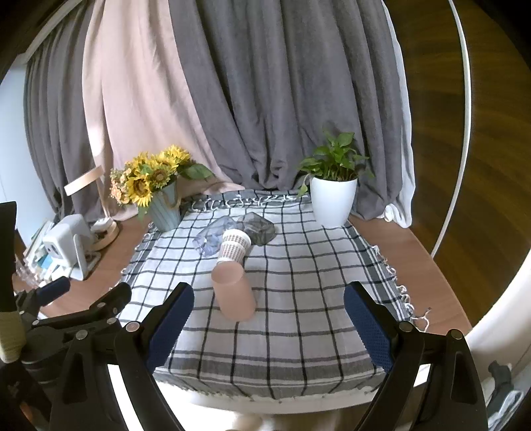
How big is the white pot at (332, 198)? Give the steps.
Actual size: about 11.8 cm
Edges: (311, 202), (352, 203)
Size in pixels = sqrt((352 - 311)^2 + (203 - 202)^2) = 41 px
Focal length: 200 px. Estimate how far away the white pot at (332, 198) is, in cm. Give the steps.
Depth = focal length * actual size / size in pixels = 200 * 11.8 / 41 = 57.6 cm
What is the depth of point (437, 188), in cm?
39.0
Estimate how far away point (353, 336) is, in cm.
30.4
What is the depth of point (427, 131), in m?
0.379
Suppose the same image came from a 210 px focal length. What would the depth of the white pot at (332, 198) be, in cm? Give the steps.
Depth = focal length * actual size / size in pixels = 210 * 11.8 / 41 = 60.4 cm
